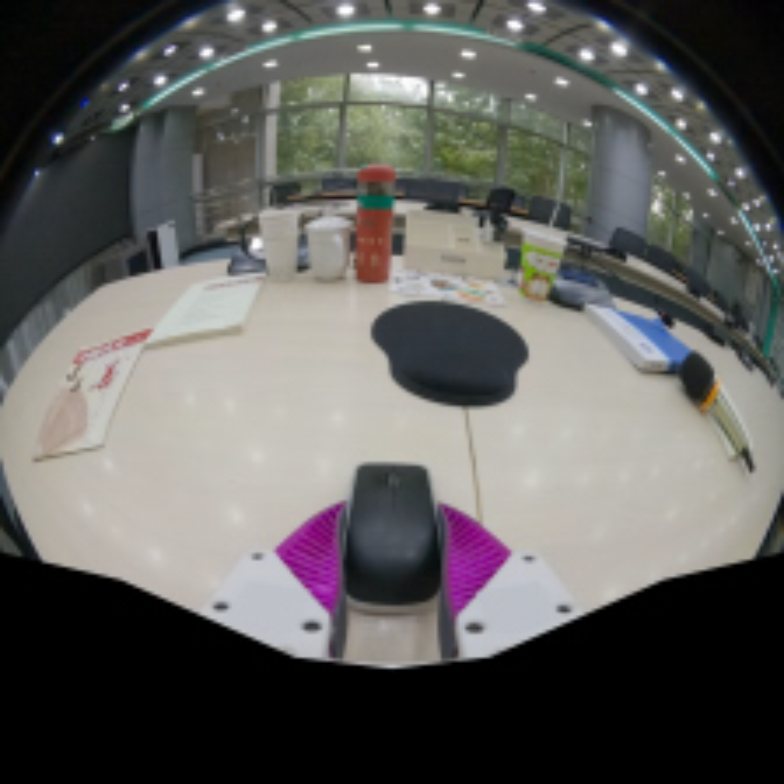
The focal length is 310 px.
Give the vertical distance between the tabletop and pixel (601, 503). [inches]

0.0

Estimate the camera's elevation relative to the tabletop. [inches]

7.8

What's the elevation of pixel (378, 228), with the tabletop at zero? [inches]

4.2

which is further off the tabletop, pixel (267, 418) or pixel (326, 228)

pixel (326, 228)

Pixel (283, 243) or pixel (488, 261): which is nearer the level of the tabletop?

pixel (488, 261)

